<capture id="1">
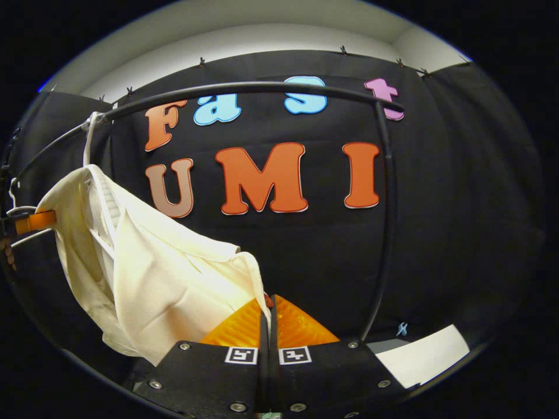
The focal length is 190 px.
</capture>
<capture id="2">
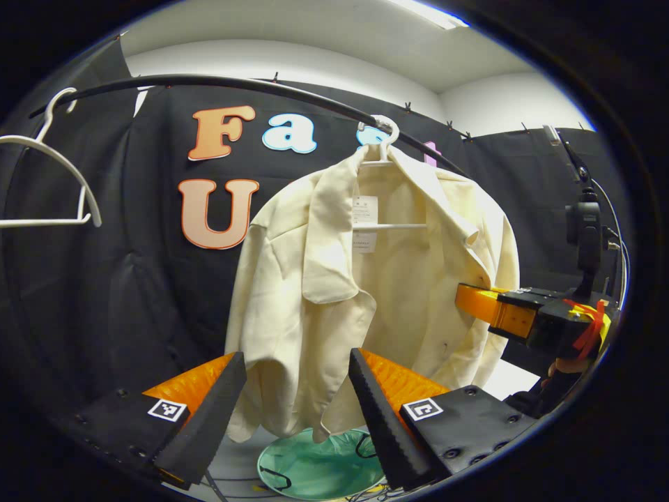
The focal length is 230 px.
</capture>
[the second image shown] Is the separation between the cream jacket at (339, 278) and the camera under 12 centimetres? nope
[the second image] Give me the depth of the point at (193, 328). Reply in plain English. Somewhere near 81.2 centimetres.
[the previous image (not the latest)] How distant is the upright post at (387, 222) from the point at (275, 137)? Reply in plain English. Looks like 60.4 centimetres.
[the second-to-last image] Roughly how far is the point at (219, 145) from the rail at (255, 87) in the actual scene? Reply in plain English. About 61.0 centimetres, straight-line.
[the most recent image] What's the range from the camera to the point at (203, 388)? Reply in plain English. It's about 7.6 centimetres away.
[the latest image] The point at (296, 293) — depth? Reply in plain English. About 25.7 centimetres.
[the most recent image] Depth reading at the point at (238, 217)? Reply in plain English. Roughly 77.1 centimetres.
